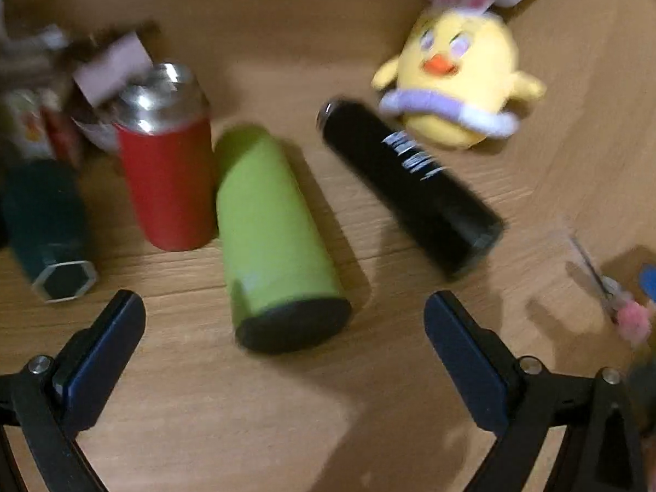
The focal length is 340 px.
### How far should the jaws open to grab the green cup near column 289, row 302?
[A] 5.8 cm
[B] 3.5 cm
[A] 5.8 cm

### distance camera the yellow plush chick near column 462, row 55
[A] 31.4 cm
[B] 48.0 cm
[A] 31.4 cm

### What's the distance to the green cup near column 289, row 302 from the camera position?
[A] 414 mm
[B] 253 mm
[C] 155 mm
[C] 155 mm

